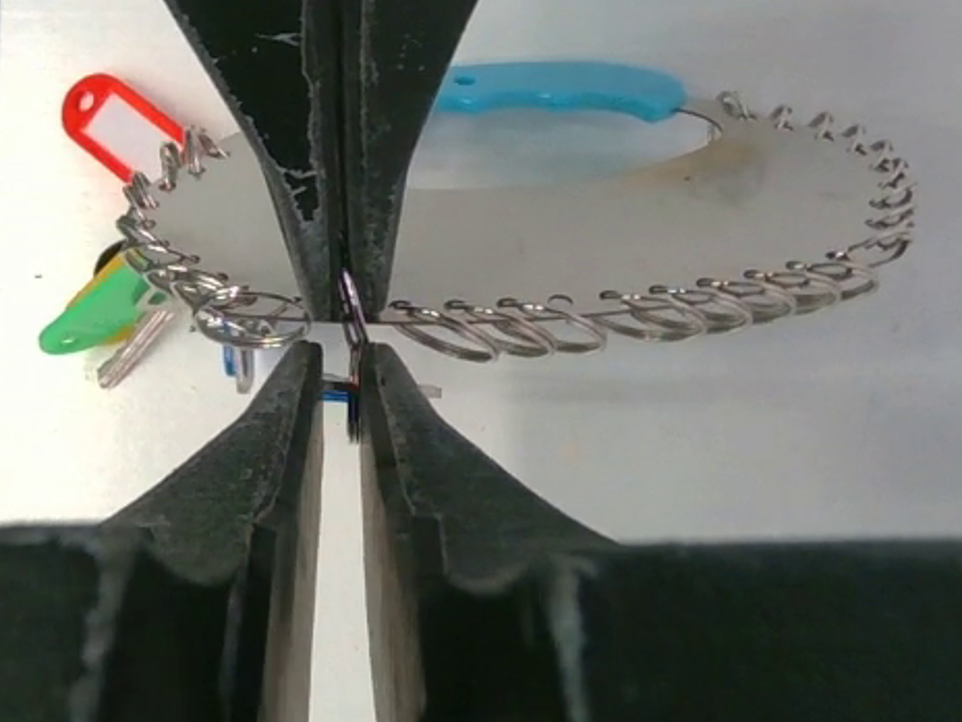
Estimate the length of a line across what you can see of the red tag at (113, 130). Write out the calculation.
Physical size ~ 2.2 cm
Edge pixels: (94, 154), (141, 96)
Apparent size = sqrt((141 - 94)**2 + (154 - 96)**2) = 75 px
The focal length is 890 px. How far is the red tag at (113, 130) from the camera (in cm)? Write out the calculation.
Distance from the camera = focal length * physical size / apparent size = 890 * 2.2 / 75 = 26.1 cm
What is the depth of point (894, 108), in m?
0.26
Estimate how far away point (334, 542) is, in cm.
24.2
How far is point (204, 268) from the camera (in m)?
0.17
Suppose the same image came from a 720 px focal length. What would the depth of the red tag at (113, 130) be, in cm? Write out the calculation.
Distance from the camera = focal length * physical size / apparent size = 720 * 2.2 / 75 = 21.1 cm
